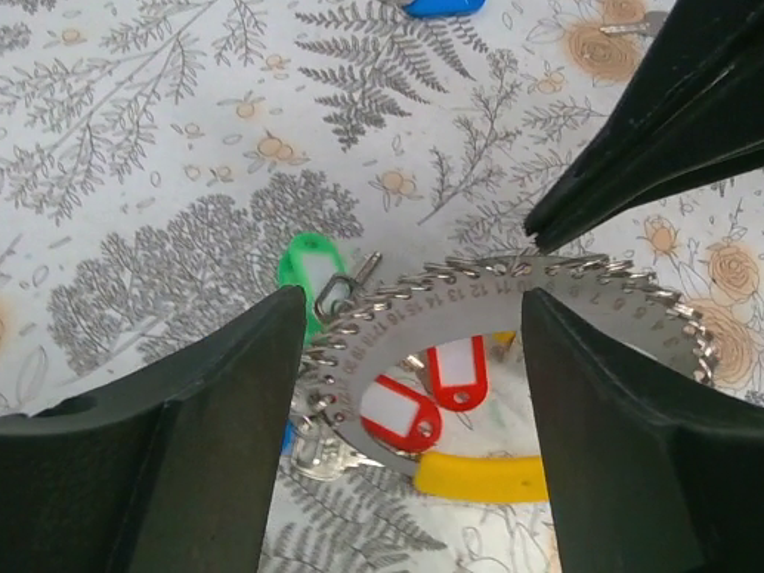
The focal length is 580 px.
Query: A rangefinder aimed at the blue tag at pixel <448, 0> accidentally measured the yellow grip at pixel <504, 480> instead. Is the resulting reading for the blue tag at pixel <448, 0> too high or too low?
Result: Too low
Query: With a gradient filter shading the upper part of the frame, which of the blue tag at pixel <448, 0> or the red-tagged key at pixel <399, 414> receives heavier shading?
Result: The blue tag
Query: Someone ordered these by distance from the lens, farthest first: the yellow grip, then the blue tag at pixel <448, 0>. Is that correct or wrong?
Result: Wrong
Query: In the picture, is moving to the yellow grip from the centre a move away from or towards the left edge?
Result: Away from
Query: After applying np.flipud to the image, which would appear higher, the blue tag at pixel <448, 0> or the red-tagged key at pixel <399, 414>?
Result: The red-tagged key
